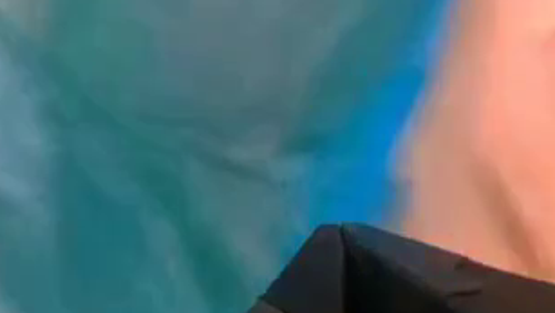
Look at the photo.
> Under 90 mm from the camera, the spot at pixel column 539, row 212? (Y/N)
N
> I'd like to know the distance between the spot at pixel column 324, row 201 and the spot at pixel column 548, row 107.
83 mm
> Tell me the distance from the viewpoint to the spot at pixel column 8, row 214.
281 mm
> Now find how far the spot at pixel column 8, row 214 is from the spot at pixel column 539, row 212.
234 mm
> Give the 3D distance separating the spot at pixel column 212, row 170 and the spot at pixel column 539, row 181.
121 mm
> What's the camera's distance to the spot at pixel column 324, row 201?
217 mm
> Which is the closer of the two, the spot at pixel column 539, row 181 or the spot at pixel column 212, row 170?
the spot at pixel column 539, row 181
